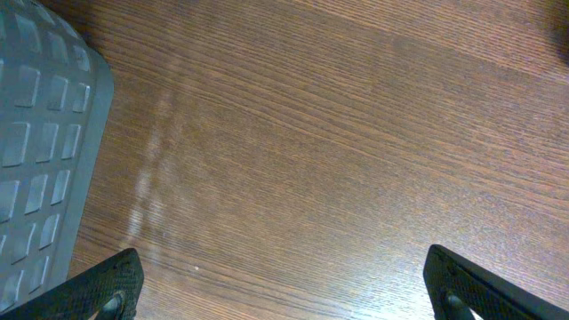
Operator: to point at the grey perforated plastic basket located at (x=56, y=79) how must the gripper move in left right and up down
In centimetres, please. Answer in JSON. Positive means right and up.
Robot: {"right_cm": -14.6, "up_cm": 3.8}
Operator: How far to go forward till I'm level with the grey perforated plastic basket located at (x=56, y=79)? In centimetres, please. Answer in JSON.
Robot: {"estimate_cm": 11.7}
